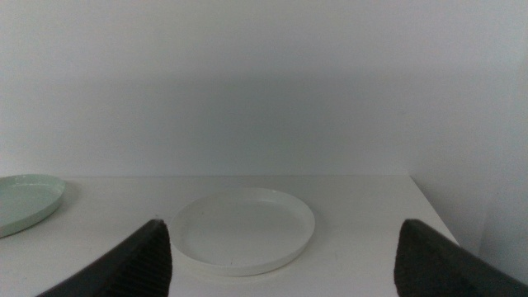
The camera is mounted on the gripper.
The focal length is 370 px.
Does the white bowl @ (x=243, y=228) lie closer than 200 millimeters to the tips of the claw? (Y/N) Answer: N
